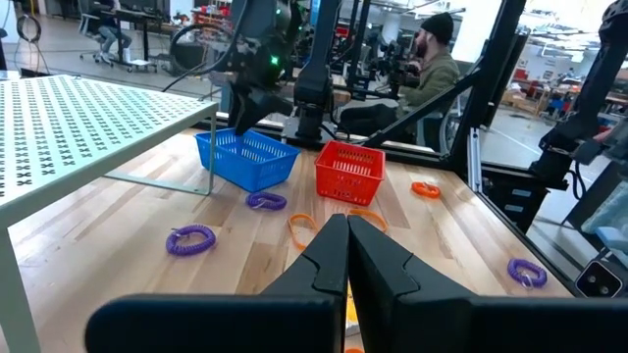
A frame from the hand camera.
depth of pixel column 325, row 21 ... 65.5cm
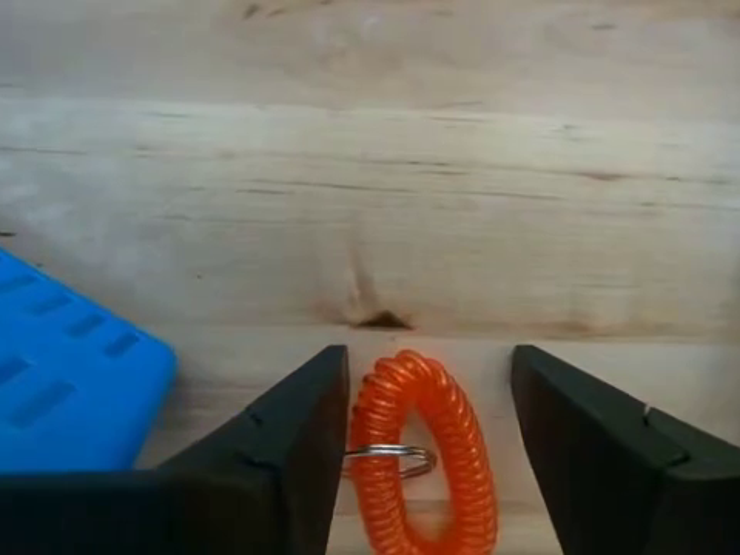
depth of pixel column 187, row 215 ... 9.5cm
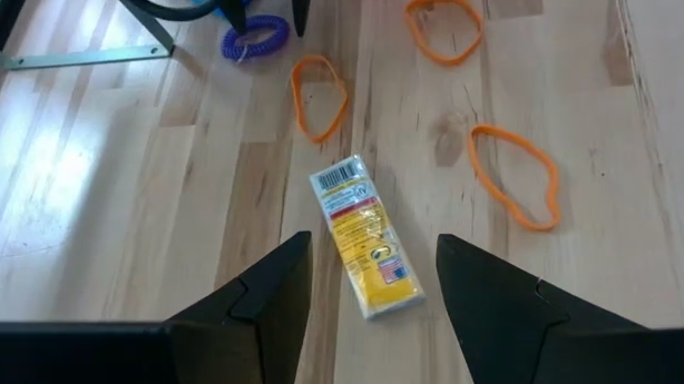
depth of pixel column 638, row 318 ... 18.1cm
